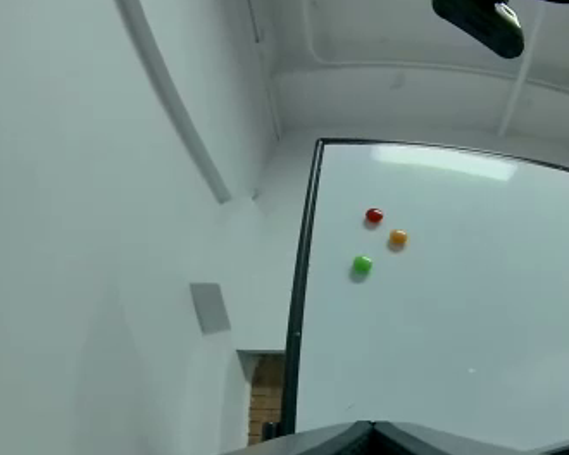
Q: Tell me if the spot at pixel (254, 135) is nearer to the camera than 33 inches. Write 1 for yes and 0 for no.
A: 0
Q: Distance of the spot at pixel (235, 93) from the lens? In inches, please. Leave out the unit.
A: 56.0
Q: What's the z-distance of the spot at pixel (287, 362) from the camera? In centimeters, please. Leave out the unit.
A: 29.9
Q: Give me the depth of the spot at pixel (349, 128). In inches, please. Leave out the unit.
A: 74.7
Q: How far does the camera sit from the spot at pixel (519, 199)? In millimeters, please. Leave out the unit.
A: 392
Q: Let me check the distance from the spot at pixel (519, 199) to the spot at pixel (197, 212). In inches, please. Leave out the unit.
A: 45.0
